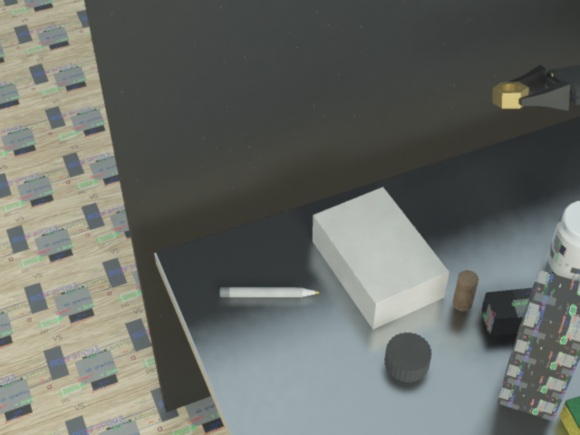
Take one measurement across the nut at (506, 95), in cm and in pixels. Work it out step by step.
Actual size ≈ 4.2 cm
Endpoints: (493, 95), (527, 95)
Size in the image = 527 − 493 = 34 px
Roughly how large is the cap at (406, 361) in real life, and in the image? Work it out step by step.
Actual size ≈ 6.4 cm
Endpoints: (403, 380), (412, 333)
Size in the image = √((412 − 403)² + (380 − 333)²) = 48 px
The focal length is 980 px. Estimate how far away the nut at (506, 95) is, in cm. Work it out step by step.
Depth = focal length × actual size ÷ size in the image = 980 × 4.2 ÷ 34 = 121.1 cm
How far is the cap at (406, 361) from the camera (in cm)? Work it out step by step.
Depth = focal length × actual size ÷ size in the image = 980 × 6.4 ÷ 48 = 130.7 cm
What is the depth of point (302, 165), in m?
1.591
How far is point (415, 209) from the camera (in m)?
1.477
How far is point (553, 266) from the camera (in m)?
1.375
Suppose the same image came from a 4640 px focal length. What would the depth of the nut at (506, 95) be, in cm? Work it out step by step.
Depth = focal length × actual size ÷ size in the image = 4640 × 4.2 ÷ 34 = 573.2 cm
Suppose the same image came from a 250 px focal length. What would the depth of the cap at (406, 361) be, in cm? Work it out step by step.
Depth = focal length × actual size ÷ size in the image = 250 × 6.4 ÷ 48 = 33.3 cm
